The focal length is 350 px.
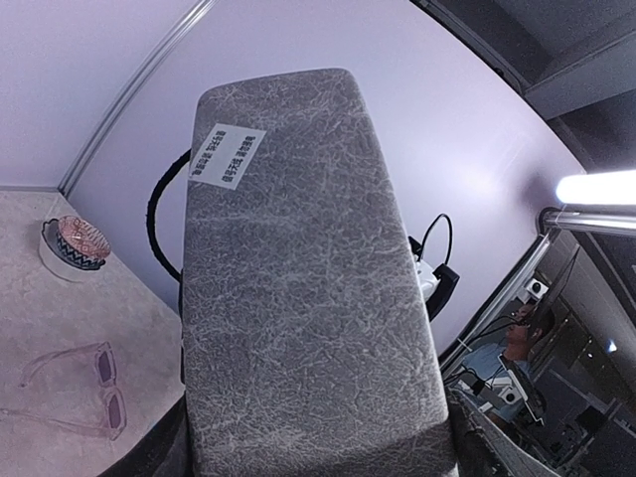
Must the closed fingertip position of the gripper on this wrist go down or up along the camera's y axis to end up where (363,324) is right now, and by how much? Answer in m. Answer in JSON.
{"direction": "up", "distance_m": 0.030}

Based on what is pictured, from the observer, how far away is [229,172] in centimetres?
10.5

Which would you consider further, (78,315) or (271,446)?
(78,315)

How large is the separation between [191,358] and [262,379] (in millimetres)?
19

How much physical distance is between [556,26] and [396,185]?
282.5cm

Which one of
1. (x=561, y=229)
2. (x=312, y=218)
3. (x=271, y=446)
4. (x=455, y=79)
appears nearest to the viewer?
(x=271, y=446)

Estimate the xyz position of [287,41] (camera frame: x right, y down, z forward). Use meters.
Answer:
(-0.074, -0.467, 0.738)

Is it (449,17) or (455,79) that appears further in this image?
(449,17)

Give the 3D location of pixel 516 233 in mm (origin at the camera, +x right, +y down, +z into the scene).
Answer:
(478, -15, 761)

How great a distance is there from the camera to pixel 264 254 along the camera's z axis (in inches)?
3.62

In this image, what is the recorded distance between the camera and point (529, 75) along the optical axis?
2.548 m

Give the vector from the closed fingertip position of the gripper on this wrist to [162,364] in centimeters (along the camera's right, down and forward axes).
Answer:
(-27.3, 16.6, 44.8)

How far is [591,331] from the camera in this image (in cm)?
375.9

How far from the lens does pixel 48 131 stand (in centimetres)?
58.5

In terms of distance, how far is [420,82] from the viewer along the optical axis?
0.739 m

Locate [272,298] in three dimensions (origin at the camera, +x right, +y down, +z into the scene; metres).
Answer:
(-0.012, 0.015, 0.087)

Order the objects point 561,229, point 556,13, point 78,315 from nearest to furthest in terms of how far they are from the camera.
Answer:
point 78,315 → point 561,229 → point 556,13

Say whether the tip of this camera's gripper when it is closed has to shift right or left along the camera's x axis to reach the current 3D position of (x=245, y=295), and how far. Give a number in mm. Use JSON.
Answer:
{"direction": "left", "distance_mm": 20}

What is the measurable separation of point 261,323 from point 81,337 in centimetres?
51.4

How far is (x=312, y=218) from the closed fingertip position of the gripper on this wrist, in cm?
5.7

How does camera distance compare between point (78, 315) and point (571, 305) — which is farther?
point (571, 305)

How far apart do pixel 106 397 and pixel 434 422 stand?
0.479 meters

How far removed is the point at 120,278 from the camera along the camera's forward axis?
656 millimetres

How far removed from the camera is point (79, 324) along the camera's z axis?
45.6 centimetres

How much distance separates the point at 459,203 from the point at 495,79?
13.09 inches

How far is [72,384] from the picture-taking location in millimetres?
354

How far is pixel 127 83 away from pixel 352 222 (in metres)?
0.878
